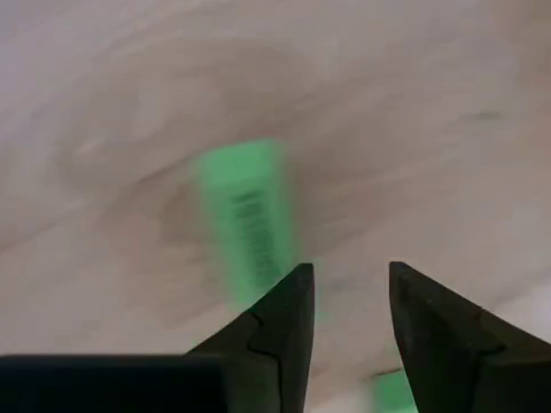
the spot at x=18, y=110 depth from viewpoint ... 111 mm
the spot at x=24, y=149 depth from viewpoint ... 114 mm
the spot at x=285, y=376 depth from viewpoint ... 63 mm
